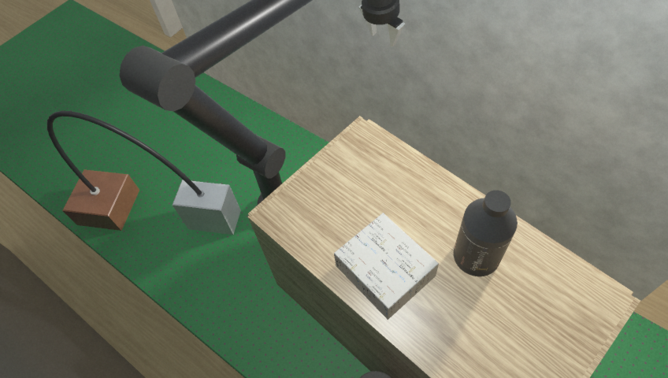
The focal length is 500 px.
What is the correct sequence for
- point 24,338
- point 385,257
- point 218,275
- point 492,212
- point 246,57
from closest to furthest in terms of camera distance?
point 492,212
point 385,257
point 24,338
point 218,275
point 246,57

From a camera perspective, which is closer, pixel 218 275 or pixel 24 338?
pixel 24 338

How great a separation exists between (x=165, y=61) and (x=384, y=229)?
0.355m

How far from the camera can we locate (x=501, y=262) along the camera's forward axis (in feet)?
2.309

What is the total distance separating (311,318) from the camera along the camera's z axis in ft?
3.156

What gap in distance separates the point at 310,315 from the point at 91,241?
51.3 cm

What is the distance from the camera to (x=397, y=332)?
661mm

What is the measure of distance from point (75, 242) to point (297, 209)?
1410 millimetres

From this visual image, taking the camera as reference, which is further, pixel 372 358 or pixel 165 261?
pixel 165 261

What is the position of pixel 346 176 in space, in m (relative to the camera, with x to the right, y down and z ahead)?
(0.019, -0.021, 0.802)

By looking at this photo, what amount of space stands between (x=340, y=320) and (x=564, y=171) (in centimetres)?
78.3

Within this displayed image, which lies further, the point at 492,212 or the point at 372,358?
the point at 372,358

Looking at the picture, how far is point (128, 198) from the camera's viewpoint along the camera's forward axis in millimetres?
1108

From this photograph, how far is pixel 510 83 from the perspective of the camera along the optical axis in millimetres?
1171

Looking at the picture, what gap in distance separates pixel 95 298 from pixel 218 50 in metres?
1.364

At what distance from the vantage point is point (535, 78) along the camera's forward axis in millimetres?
1115

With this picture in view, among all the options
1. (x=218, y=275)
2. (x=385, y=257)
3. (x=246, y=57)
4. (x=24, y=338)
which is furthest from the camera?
(x=246, y=57)

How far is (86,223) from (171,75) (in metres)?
0.635

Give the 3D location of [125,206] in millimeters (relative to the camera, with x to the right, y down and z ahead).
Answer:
(-457, 39, 1103)

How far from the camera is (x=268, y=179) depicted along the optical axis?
37.82 inches

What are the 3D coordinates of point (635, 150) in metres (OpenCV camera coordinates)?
(0.651, -0.084, 1.087)

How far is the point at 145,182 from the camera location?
116.5cm

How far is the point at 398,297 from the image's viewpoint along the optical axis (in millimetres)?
641
